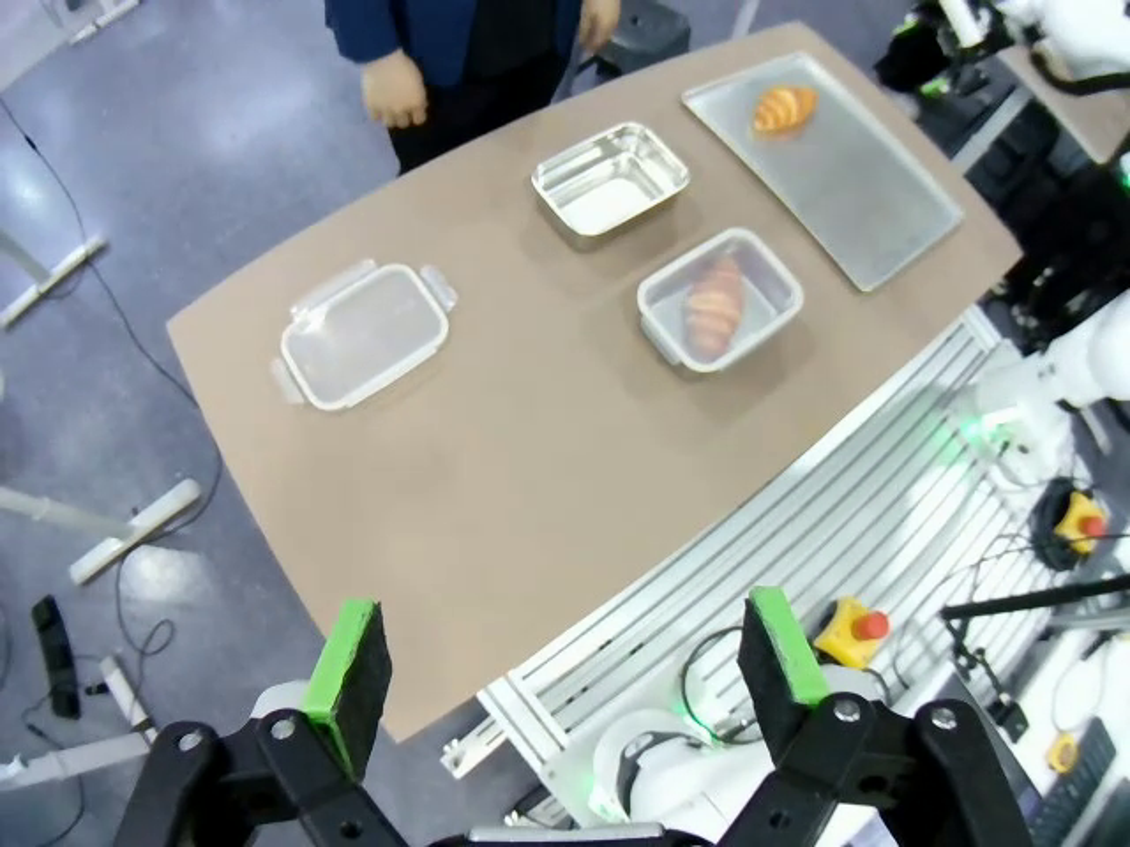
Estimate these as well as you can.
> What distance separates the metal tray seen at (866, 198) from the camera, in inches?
Its depth is about 33.9 in.
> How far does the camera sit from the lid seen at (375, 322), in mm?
733 mm from the camera.
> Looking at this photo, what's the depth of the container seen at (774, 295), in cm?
That's 77.1 cm.
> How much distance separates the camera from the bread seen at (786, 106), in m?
Somewhere near 0.848 m.
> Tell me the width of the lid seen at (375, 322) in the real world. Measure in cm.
I'd say 21.5 cm.
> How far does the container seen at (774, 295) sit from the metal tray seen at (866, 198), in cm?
Close to 28.4 cm.
